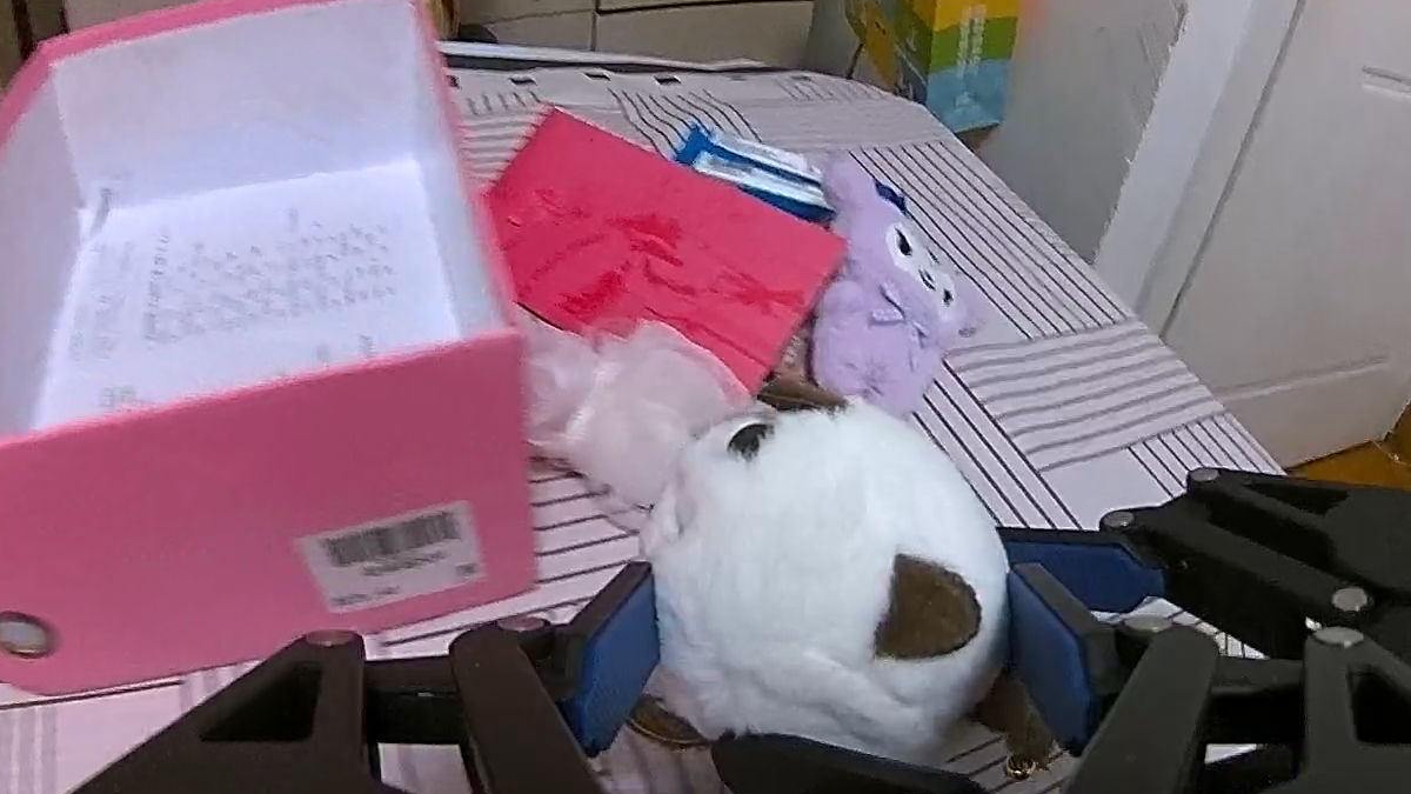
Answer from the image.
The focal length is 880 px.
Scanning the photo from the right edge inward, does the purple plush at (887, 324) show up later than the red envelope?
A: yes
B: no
B
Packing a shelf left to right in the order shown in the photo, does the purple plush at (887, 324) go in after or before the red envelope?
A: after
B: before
A
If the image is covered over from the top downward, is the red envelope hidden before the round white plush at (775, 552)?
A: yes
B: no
A
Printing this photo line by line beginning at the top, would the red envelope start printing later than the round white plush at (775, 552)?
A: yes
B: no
B
